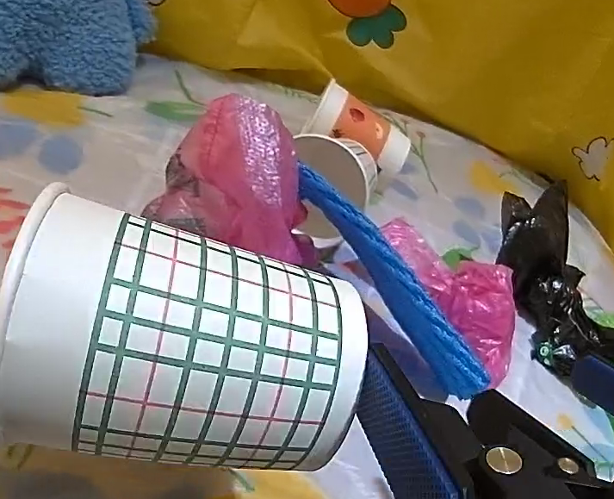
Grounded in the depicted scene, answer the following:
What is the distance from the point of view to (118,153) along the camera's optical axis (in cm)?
32.8

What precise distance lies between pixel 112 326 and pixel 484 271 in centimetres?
23.6

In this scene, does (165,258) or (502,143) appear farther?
(502,143)

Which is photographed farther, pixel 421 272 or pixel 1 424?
pixel 421 272

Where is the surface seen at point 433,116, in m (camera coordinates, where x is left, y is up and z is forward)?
(-0.150, 0.147, 0.579)

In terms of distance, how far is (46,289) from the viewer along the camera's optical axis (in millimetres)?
87

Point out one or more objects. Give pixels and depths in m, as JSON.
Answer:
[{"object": "checked paper cup", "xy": [184, 345], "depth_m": 0.097}]

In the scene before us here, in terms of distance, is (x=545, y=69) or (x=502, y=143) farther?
(x=502, y=143)

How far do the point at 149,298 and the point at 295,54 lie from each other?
455 millimetres

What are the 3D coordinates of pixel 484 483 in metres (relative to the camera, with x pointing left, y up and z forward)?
(-0.031, -0.038, 0.078)

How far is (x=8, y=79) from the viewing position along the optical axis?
32.8cm

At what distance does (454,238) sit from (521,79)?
0.224m

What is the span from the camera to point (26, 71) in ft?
1.143

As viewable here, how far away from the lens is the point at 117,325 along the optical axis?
0.092 meters

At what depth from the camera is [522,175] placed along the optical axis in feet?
1.915

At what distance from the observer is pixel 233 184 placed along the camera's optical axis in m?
0.214

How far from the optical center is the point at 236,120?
0.210 meters

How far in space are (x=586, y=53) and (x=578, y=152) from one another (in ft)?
0.398
